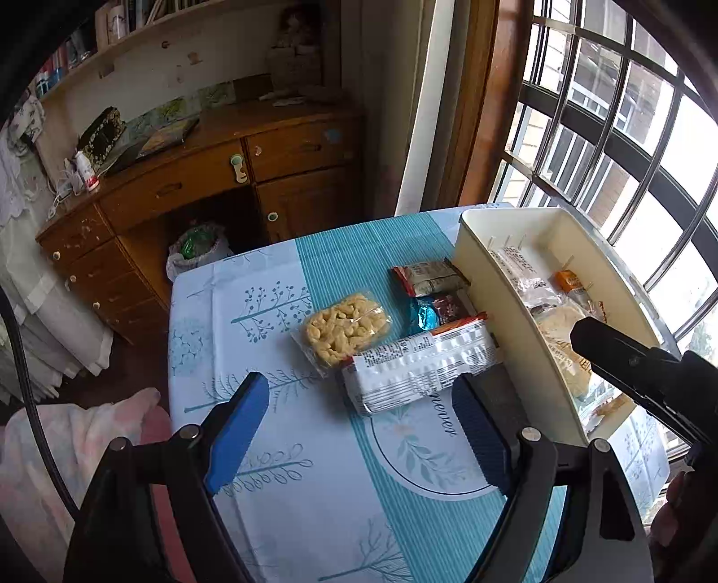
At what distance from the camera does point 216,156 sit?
590 mm

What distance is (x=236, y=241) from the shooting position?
116.4 centimetres

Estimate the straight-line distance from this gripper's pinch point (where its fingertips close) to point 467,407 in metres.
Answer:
0.055

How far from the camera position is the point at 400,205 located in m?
0.676

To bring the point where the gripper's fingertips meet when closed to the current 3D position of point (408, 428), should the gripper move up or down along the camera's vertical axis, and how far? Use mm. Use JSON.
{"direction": "down", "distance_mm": 89}

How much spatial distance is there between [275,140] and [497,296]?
66.6 cm

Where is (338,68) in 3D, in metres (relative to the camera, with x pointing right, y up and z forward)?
(-0.062, 0.796, 0.683)

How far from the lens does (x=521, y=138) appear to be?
0.529 m

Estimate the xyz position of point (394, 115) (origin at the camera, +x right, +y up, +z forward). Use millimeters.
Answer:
(84, 430, 519)

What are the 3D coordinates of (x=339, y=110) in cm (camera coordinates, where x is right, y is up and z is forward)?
(-4.7, 54.0, 63.5)

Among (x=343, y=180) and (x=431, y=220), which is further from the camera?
(x=343, y=180)

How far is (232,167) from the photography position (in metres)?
0.637

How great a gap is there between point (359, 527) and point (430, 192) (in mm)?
771

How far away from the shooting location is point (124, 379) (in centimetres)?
88.0

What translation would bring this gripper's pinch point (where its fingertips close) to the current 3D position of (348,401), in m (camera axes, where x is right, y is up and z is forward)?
(-0.009, -0.064, 0.141)

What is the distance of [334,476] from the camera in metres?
0.226

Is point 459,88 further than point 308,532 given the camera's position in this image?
Yes

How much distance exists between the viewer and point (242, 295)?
34.6cm

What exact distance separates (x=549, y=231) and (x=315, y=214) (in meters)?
0.697

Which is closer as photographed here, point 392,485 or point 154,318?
point 392,485

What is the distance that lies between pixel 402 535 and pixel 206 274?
0.412m

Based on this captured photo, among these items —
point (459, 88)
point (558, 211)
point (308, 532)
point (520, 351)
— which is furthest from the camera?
point (459, 88)

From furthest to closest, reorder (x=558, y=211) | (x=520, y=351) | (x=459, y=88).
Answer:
(x=459, y=88) → (x=558, y=211) → (x=520, y=351)

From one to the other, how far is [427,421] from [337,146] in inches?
28.95

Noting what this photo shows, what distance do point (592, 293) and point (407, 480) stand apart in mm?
399

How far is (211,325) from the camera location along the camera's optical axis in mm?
319

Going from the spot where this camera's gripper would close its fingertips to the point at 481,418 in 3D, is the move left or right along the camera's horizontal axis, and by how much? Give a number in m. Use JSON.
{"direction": "right", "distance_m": 0.043}
